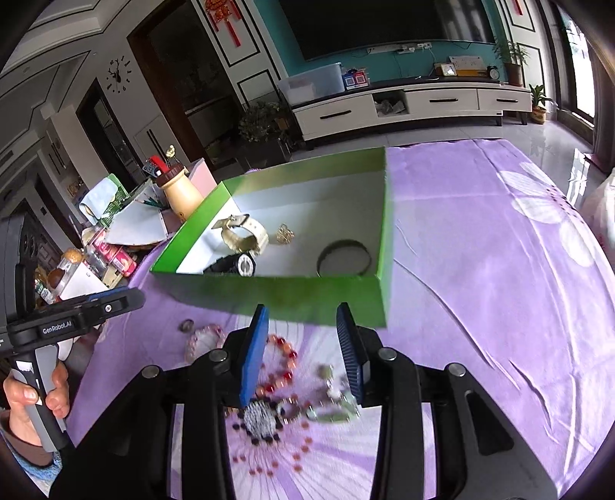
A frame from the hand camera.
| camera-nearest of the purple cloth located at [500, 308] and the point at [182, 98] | purple cloth located at [500, 308] |
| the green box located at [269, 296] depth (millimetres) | 196 |
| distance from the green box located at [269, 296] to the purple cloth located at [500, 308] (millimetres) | 207 |
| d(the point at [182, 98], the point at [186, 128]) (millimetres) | 1164 |
